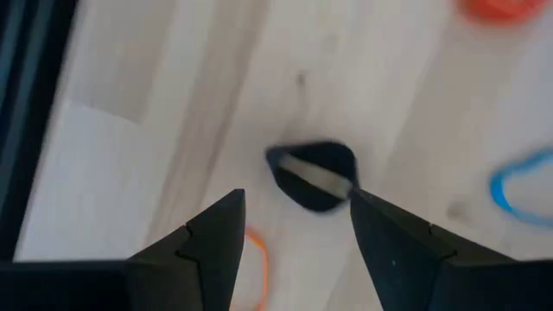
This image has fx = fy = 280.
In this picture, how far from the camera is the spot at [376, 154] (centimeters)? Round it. Around 16 cm.
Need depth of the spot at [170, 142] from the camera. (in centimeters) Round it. Roughly 16 cm from the viewpoint.
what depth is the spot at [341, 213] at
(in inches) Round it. The depth is 7 in.
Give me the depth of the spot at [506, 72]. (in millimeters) Roughly 157 mm from the viewpoint.
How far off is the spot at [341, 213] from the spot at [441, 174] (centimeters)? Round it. The distance is about 6 cm.
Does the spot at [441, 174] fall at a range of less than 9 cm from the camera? nope
